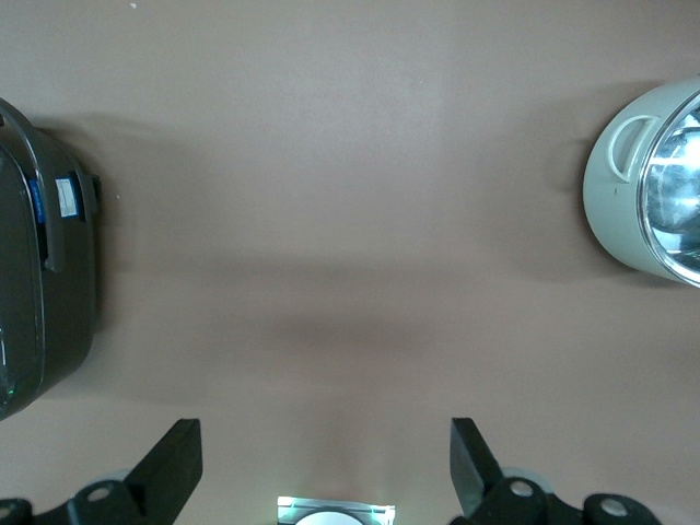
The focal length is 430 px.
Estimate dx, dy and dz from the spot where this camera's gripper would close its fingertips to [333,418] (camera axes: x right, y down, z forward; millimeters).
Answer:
(-22, 174, 498)

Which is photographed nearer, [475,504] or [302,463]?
[475,504]

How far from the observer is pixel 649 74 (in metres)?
0.550

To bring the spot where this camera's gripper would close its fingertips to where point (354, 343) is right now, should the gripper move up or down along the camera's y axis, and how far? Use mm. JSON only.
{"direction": "down", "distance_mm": 52}

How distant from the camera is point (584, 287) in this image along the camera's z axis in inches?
24.17

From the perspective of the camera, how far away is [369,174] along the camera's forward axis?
58.0 centimetres

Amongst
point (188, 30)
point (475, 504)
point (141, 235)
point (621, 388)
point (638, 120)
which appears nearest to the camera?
point (475, 504)

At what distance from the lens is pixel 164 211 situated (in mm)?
591

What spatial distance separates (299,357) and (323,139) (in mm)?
318

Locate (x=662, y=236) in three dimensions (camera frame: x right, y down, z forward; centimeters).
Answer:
(39.4, -3.9, 53.6)

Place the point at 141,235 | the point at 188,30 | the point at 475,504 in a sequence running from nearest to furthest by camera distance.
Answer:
the point at 475,504 < the point at 188,30 < the point at 141,235

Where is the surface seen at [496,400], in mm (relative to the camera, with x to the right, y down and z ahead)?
(221, 207, 655)

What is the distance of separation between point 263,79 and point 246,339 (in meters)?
0.366

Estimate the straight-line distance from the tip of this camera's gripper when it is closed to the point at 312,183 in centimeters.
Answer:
45.6

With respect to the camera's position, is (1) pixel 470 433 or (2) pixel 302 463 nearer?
(1) pixel 470 433

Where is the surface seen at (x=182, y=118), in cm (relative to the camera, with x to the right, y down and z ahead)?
(-22.9, -19.9, 56.4)

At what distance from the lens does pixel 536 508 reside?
0.097m

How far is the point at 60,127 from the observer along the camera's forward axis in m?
0.566

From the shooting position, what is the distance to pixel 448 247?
0.602m

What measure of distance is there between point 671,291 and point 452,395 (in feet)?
1.162

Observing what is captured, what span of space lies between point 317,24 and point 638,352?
25.82 inches

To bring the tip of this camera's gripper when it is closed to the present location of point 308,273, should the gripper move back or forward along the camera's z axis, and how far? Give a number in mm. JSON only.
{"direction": "forward", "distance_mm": 447}

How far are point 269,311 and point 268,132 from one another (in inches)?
9.90

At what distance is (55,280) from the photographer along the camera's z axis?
481mm

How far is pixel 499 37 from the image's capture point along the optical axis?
541 millimetres

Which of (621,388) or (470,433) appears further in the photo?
(621,388)

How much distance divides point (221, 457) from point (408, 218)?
48.2cm
